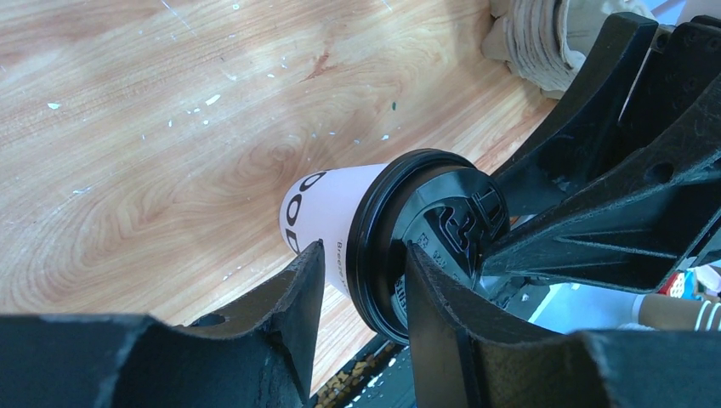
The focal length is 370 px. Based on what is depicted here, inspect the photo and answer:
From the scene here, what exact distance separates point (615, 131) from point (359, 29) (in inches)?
6.79

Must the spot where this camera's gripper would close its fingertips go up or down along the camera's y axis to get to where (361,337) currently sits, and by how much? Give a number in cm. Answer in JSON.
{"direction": "down", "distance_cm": 8.5}

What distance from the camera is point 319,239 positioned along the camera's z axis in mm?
177

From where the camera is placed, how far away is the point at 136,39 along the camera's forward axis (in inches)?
7.12

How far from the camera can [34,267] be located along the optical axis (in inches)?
6.65

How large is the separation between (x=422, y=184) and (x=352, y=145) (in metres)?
0.128

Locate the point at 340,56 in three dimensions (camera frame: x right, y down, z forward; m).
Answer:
(-0.018, -0.103, 0.249)

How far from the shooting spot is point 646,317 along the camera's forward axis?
2.079 feet

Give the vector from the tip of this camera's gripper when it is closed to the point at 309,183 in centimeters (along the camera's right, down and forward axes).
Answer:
(-3.3, -3.2, 7.0)

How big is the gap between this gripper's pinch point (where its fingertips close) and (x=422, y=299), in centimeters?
5.2

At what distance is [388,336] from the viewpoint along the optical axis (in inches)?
5.91

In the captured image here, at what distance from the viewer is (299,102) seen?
236 mm

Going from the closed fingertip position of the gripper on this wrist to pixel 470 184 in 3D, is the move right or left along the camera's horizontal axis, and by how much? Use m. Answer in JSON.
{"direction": "right", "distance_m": 0.046}

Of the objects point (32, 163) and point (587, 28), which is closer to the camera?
point (32, 163)

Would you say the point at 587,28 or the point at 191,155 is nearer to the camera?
the point at 191,155

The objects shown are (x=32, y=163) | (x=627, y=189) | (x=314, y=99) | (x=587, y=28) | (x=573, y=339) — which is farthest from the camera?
(x=587, y=28)

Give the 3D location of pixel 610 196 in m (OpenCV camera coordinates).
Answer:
(0.094, -0.004, 0.141)

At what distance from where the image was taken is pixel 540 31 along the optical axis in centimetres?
26.8

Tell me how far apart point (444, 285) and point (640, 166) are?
0.098 metres

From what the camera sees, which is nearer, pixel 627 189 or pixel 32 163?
pixel 627 189

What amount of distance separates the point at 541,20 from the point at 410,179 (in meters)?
0.204

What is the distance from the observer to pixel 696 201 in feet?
0.457

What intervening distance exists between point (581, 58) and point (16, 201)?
0.362 meters

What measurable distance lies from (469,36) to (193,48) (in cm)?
23.2

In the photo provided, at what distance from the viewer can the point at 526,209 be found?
8.10 inches

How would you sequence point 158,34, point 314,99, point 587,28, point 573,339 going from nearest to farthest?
point 573,339 < point 158,34 < point 314,99 < point 587,28

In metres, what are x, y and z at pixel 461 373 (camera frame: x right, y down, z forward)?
(0.016, 0.028, 0.062)
